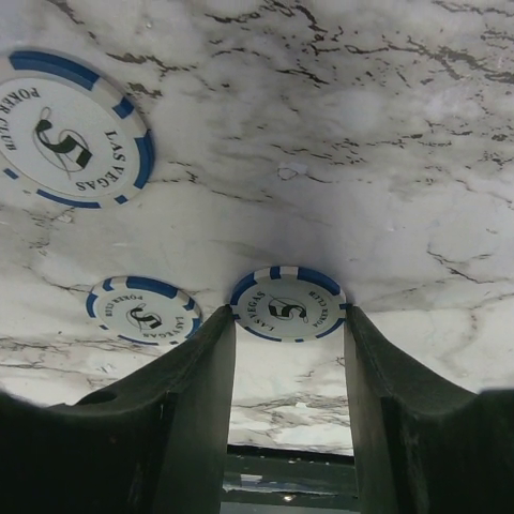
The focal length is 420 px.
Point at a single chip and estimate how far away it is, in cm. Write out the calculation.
Location: (287, 301)
Endpoints: (230, 304), (346, 304)
Size in pixels = 346 - 230 = 116 px
Physical size ≈ 4.0 cm
Distance = focal length * physical size / size in pixels = 420 * 4.0 / 116 = 14.5 cm
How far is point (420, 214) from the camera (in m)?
0.117
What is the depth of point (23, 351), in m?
0.178
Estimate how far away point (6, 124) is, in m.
0.096
